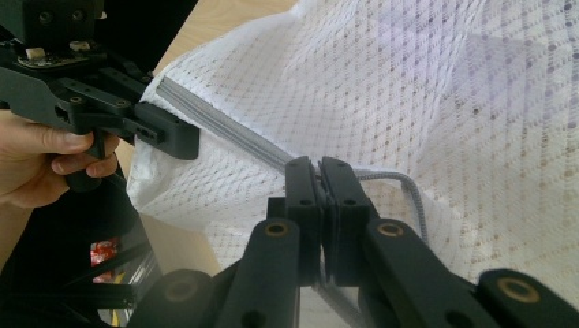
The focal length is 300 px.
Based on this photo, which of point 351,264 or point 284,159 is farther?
point 284,159

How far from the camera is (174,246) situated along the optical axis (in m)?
0.264

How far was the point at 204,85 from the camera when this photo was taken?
0.543 feet

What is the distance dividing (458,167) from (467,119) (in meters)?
0.023

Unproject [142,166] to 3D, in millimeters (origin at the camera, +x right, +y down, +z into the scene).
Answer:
(-85, 1, 172)

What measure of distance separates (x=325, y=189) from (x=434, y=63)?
11.1 cm

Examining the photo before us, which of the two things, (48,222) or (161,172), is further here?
(48,222)

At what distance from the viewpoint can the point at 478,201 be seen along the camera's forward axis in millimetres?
132

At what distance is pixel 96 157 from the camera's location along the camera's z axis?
19.3cm

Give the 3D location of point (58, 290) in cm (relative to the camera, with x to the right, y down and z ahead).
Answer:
(-93.3, 51.2, 119.0)

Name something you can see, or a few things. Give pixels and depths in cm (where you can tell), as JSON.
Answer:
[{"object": "strip", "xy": [219, 126], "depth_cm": 15.2}, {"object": "grey cord", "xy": [410, 190]}]

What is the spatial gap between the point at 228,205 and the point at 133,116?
73mm

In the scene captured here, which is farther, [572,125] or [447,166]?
[447,166]

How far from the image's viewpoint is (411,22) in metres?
0.167

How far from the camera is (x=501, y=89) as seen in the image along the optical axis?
0.128 m

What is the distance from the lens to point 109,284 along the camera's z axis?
1.372 metres

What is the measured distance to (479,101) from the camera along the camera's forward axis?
0.440ft

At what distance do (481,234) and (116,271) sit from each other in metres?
1.766
